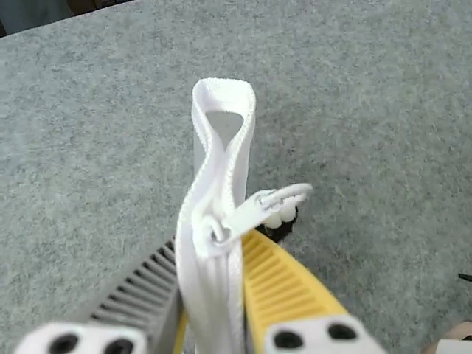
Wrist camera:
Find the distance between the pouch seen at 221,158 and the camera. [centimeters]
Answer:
12.2 centimeters.
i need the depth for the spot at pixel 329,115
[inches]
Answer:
14.7 inches.
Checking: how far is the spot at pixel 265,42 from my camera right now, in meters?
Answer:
0.407 meters.
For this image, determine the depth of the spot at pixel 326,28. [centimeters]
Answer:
41.8 centimeters.
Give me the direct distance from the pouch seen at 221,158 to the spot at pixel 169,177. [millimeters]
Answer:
227 millimeters.
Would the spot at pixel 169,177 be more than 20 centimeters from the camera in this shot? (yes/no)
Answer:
Yes.
